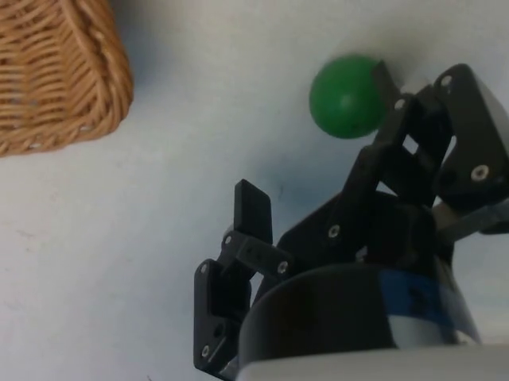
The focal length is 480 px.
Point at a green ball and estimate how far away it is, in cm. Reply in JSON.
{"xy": [347, 109], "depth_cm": 24.4}
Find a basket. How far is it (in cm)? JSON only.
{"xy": [66, 78], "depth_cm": 22.6}
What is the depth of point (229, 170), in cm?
32.0
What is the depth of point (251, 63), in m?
0.267
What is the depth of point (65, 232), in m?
0.355
